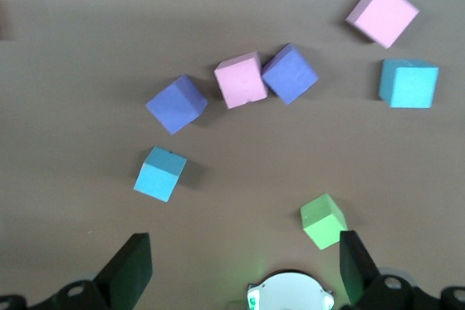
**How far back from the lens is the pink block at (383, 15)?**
16.6 in.

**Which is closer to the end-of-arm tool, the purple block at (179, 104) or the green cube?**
The purple block.

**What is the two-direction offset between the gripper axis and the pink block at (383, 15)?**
Right 6.5 in / up 6.5 in.

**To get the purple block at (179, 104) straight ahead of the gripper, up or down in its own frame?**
Up.

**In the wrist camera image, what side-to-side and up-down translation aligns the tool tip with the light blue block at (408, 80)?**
Right 8.5 in / up 3.1 in.

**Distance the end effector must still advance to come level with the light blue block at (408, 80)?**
11.9 in.

